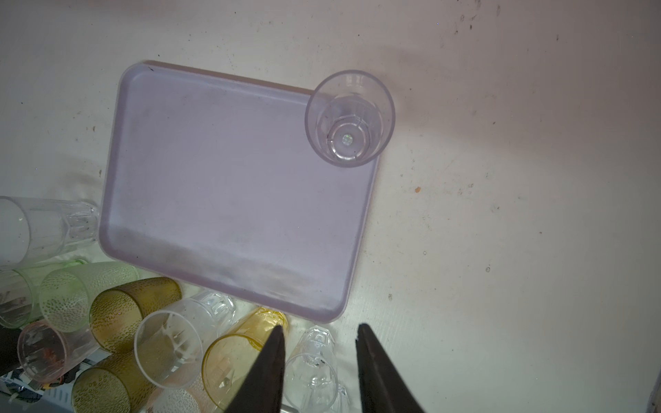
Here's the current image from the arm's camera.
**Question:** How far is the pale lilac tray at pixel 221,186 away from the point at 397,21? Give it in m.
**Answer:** 0.307 metres

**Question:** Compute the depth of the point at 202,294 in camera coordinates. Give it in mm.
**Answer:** 316 millimetres

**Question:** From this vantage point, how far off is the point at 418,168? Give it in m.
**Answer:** 0.294 metres

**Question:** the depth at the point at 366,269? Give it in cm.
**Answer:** 30.7 centimetres

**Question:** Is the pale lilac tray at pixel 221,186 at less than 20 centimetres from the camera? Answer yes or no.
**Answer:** no

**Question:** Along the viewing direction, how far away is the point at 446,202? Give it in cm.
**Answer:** 29.1 centimetres

